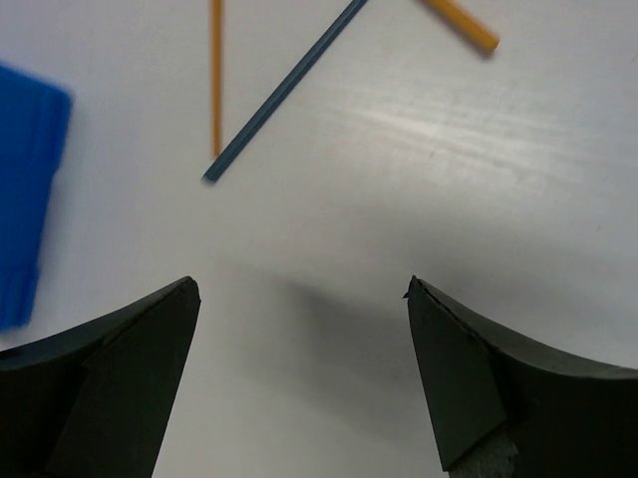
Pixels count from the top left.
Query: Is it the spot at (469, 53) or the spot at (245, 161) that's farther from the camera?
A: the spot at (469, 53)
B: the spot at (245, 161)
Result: B: the spot at (245, 161)
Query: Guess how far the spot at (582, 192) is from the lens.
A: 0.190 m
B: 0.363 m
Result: A: 0.190 m
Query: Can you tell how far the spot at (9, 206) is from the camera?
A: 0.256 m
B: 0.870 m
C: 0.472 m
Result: A: 0.256 m
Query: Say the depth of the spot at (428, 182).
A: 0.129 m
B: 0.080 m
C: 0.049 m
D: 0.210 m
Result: D: 0.210 m
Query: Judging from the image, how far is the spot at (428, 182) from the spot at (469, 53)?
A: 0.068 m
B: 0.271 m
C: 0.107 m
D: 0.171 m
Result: A: 0.068 m
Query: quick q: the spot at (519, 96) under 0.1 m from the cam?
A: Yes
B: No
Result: B: No
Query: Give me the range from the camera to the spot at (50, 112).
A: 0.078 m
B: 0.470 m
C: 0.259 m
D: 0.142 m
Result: C: 0.259 m
